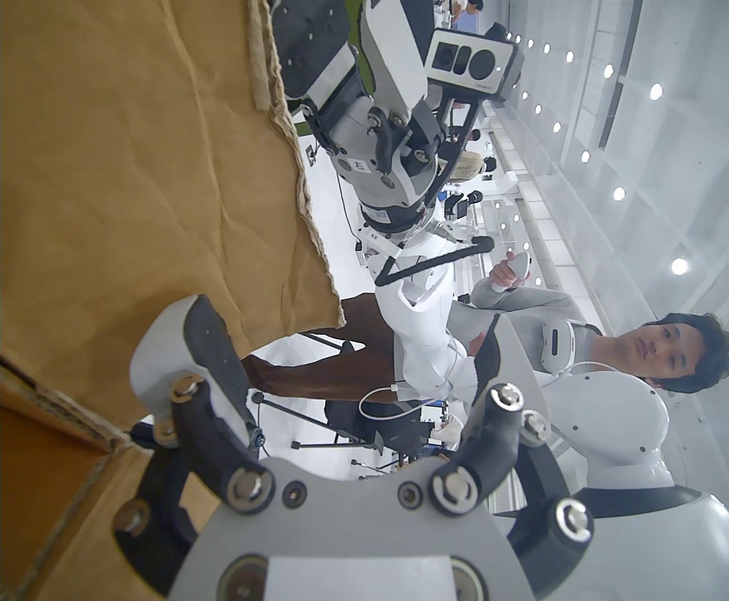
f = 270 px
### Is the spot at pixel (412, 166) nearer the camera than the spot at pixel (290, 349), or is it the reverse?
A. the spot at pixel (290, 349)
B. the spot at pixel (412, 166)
B. the spot at pixel (412, 166)

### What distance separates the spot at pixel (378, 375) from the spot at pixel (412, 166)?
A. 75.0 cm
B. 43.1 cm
A. 75.0 cm

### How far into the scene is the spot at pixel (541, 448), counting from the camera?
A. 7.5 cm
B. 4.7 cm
A. 7.5 cm

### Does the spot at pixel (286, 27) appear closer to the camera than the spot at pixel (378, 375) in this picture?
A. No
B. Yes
B. Yes

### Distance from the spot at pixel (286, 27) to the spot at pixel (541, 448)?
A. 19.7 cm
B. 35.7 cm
A. 19.7 cm

